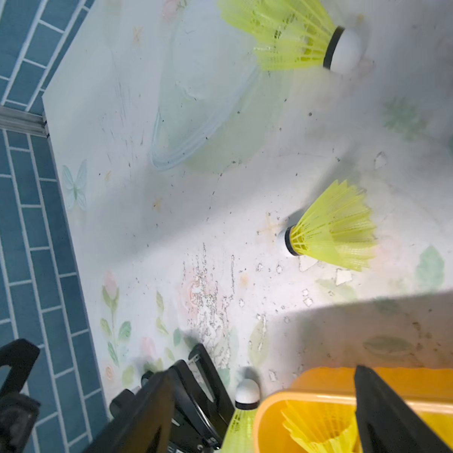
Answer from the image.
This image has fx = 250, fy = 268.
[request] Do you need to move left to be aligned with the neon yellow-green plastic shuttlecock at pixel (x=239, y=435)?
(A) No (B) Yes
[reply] (B)
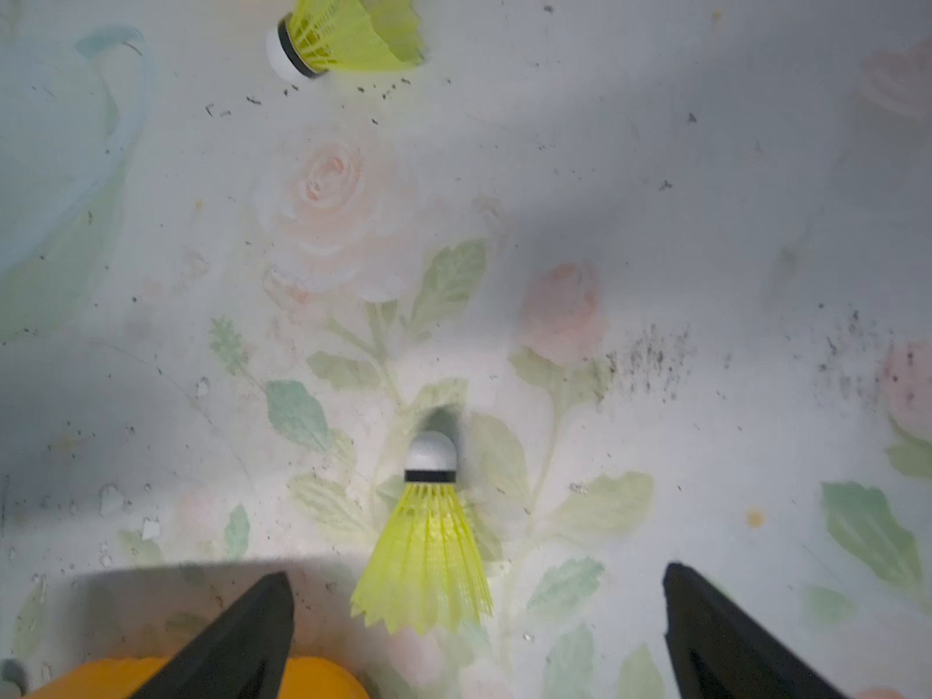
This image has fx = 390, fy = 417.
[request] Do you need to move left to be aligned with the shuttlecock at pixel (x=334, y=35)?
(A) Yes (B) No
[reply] (A)
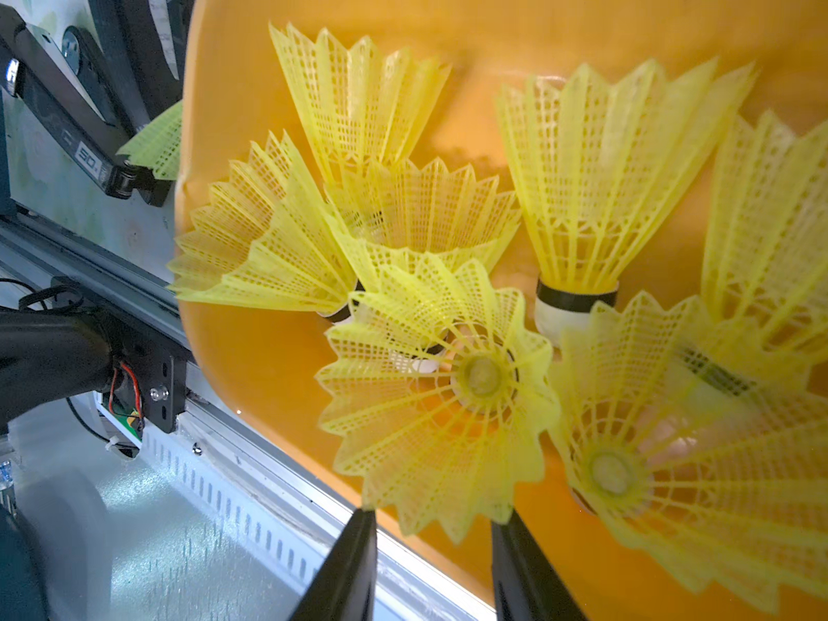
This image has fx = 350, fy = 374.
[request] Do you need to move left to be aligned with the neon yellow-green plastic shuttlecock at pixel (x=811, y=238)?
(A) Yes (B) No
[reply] (B)
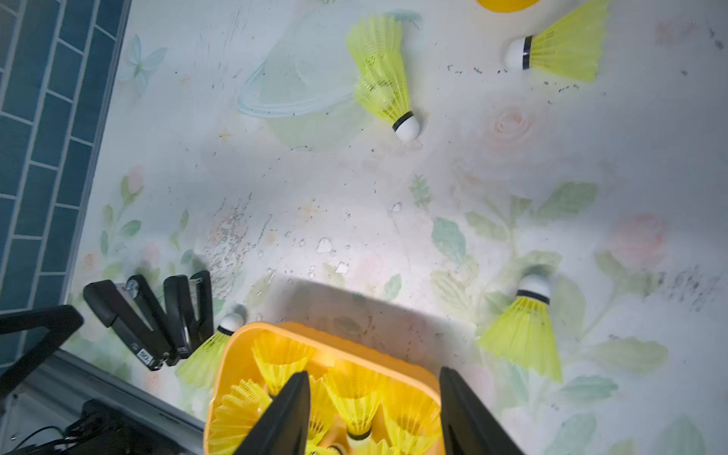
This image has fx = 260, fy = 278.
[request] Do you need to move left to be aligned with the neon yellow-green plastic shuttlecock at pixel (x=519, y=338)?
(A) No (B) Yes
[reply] (A)
